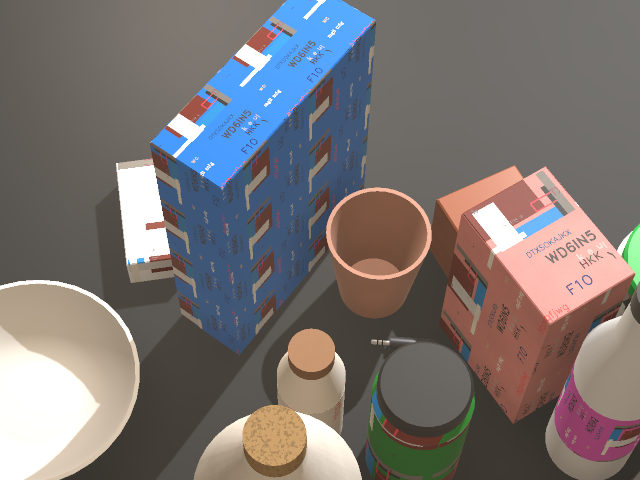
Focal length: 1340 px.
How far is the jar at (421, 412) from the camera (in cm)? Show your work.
True size ≈ 6.3 cm
Edges: (370, 407), (470, 418)
Apparent size = √((470 - 370)² + (418 - 407)²) = 101 px
Depth = focal length × true size / apparent size = 1340 × 6.3 / 101 = 83.6 cm
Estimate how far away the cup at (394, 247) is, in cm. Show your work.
True size ≈ 7.1 cm
Edges: (333, 263), (430, 238)
Apparent size = √((430 - 333)² + (263 - 238)²) = 100 px
Depth = focal length × true size / apparent size = 1340 × 7.1 / 100 = 95.1 cm
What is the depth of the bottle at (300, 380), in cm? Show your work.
True size ≈ 4.4 cm
Edges: (277, 379), (344, 382)
Apparent size = √((344 - 277)² + (382 - 379)²) = 67 px
Depth = focal length × true size / apparent size = 1340 × 4.4 / 67 = 88.0 cm
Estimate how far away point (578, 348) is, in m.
0.89
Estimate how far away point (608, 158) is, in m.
1.07
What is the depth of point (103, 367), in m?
0.96
